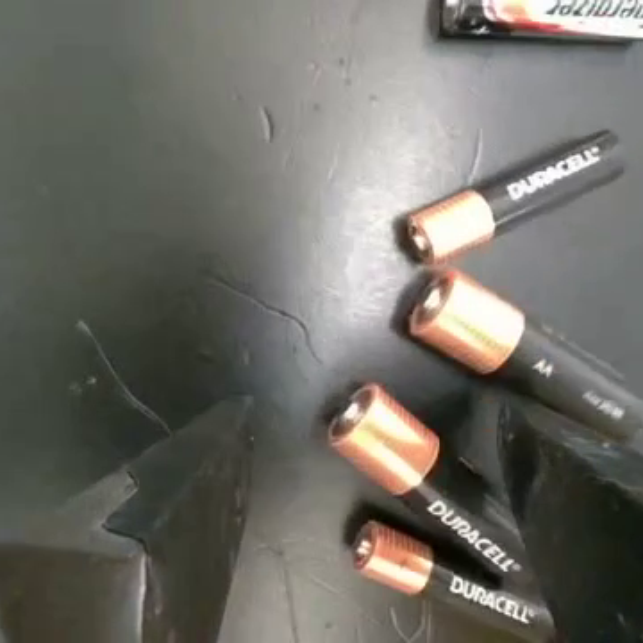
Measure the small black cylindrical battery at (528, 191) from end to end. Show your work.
Physical size ~ 4.6 cm
Opposite edges: (411, 246), (621, 148)
Size in pixels = sqrt((621 - 411)**2 + (246 - 148)**2) = 232 px
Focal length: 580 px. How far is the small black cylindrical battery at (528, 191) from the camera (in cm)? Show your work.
Depth = focal length * physical size / size in pixels = 580 * 4.6 / 232 = 11.5 cm
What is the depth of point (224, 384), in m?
0.12
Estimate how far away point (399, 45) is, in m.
0.12
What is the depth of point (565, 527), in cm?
8.0
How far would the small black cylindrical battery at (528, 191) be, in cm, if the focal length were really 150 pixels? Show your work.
Depth = focal length * physical size / size in pixels = 150 * 4.6 / 232 = 3.0 cm
